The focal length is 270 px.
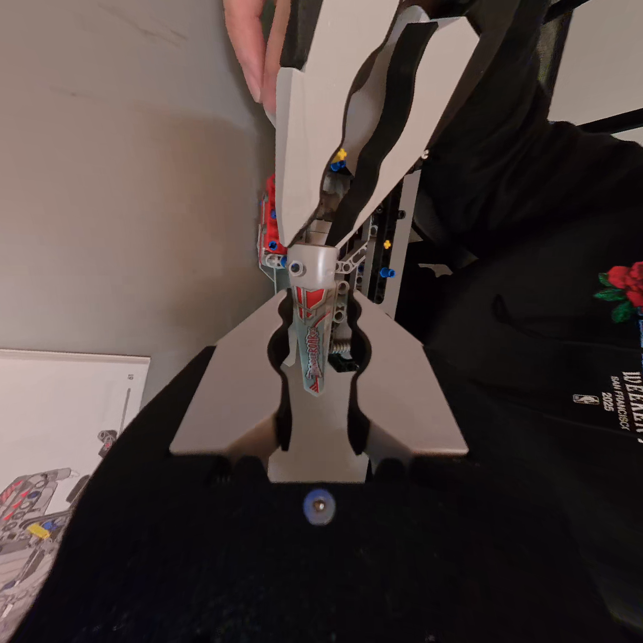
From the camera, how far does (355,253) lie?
0.160 metres

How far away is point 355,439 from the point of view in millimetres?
77

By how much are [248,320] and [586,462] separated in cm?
30.4

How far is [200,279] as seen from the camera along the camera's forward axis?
0.156 meters

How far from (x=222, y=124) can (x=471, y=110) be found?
20.6 centimetres

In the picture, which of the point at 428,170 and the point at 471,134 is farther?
the point at 428,170

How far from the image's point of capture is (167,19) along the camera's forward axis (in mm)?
124

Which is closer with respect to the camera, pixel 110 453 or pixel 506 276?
pixel 110 453

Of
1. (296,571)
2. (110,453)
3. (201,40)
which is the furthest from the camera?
(201,40)

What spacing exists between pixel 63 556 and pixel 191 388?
0.039m

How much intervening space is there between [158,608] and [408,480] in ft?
0.168

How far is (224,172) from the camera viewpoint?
0.152m

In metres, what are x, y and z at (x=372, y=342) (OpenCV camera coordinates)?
(0.018, 0.008, 0.097)

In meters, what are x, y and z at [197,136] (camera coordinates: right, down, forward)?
(-0.065, -0.096, 0.140)

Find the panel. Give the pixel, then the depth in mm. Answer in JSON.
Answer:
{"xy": [313, 334], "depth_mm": 144}

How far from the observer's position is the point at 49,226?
115 millimetres

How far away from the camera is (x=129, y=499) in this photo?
2.14 inches

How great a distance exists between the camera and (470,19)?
10.1 cm
